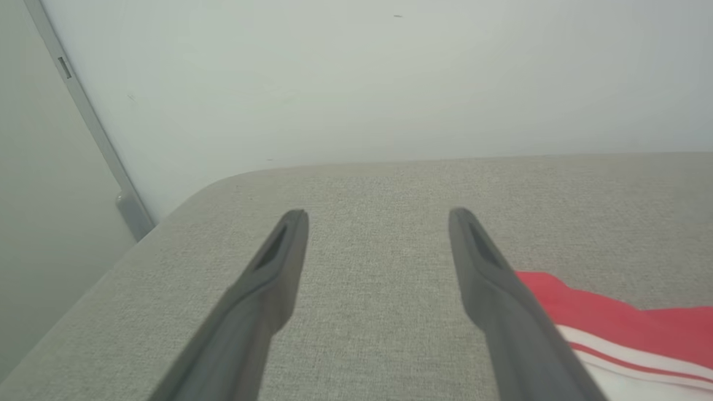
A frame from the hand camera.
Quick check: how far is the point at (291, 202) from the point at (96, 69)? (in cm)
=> 56.7
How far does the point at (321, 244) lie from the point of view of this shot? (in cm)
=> 33.7
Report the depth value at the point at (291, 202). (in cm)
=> 42.1
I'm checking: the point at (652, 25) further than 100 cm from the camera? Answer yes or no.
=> no
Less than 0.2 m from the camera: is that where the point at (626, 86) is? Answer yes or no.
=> no
